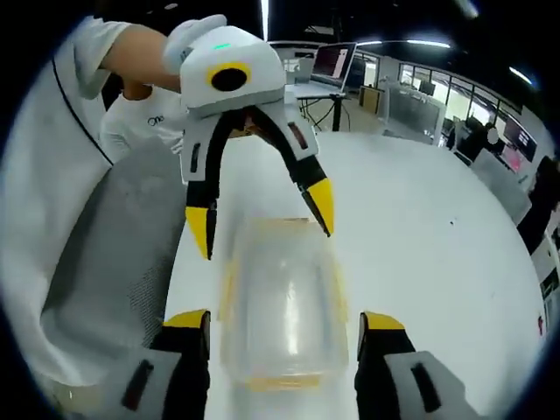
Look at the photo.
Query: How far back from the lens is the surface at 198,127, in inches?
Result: ~5.5 inches
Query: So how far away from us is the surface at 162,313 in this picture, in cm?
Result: ~22.3 centimetres
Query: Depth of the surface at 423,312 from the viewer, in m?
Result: ~0.189 metres
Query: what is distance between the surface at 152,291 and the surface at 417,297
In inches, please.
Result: ~16.5 inches
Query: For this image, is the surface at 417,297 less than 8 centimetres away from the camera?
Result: no
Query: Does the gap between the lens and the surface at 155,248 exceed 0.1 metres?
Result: yes
